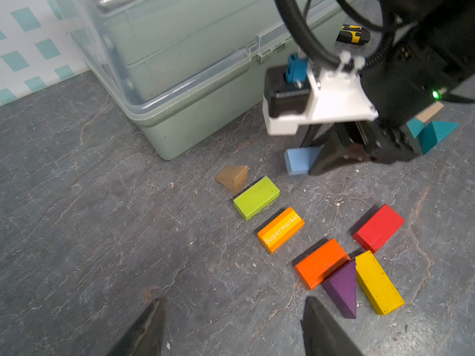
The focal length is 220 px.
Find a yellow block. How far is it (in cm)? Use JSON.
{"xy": [382, 293], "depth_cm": 24.8}
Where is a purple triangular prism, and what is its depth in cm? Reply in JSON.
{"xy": [340, 285], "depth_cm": 24.2}
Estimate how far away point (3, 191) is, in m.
0.35
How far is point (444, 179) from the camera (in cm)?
32.5
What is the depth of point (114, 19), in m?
0.20
